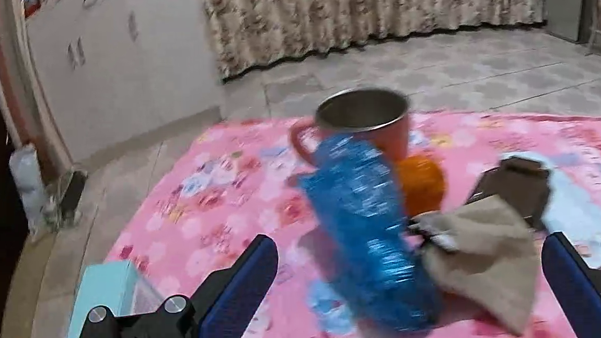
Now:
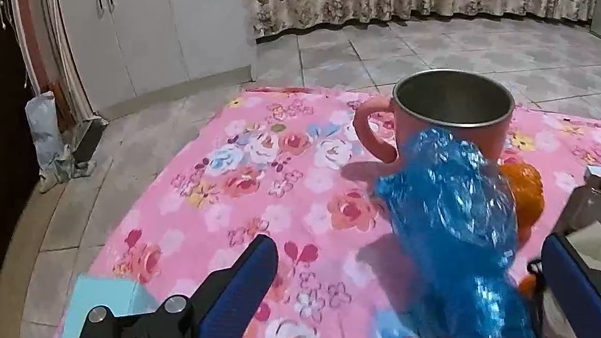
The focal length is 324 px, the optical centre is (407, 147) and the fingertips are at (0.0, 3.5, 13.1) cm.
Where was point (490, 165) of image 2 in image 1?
[382, 157]
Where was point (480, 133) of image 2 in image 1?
[380, 134]
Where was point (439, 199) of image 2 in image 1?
[339, 188]
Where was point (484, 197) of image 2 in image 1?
[374, 181]
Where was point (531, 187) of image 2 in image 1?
[427, 172]
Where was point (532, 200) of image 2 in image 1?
[427, 183]
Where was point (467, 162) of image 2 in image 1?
[360, 156]
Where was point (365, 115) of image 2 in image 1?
[296, 133]
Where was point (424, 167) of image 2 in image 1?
[329, 164]
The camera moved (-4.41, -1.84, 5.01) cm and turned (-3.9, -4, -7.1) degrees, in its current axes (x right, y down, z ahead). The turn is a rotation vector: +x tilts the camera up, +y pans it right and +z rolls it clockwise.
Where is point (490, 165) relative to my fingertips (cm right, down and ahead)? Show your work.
Same point in image 1: (382, 157)
Lens distortion: small
With the camera's turn undone = (382, 157) rotated by (3.9, 4, 7.1) degrees = (405, 133)
Shift in x = 405 − 490 = -85 px
Pixels from centre = 405 − 407 = -2 px
Depth = (focal length × move right − pixels from centre × move ahead) ÷ shift = (324 × (-4.41) − (-2) × 5.01) ÷ (-85) = (-1428.84 − (-10.02)) ÷ (-85) = -1418.82 ÷ (-85) = 16.7 cm
Right of the camera = (x − centre x) × depth ÷ focal length = (490 − 407) × 16.7 ÷ 324 = 4.3 cm
Down from the camera = (y − centre y) × depth ÷ focal length = (165 − 147) × 16.7 ÷ 324 = 0.9 cm
Offset = (right, down, depth) − fingertips = (4.3, 0.9, 16.7) − (0.0, 3.5, 13.1) = (4.3, -2.6, 3.6) cm
Between the fingers? no
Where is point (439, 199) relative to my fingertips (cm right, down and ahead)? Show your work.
Same point in image 1: (339, 188)
Lens distortion: small
With the camera's turn undone = (339, 188) rotated by (3.9, 4, 7.1) degrees = (359, 158)
Shift in x = 359 − 439 = -80 px
Pixels from centre = 359 − 407 = -48 px
Depth = (focal length × move right − pixels from centre × move ahead) ÷ shift = (324 × (-4.41) − (-48) × 5.01) ÷ (-80) = (-1428.84 − (-240.48)) ÷ (-80) = -1188.36 ÷ (-80) = 14.9 cm
Right of the camera = (x − centre x) × depth ÷ focal length = (439 − 407) × 14.9 ÷ 324 = 1.5 cm
Down from the camera = (y − centre y) × depth ÷ focal length = (199 − 147) × 14.9 ÷ 324 = 2.4 cm
Offset = (right, down, depth) − fingertips = (1.5, 2.4, 14.9) − (0.0, 3.5, 13.1) = (1.5, -1.1, 1.8) cm
Between the fingers? no
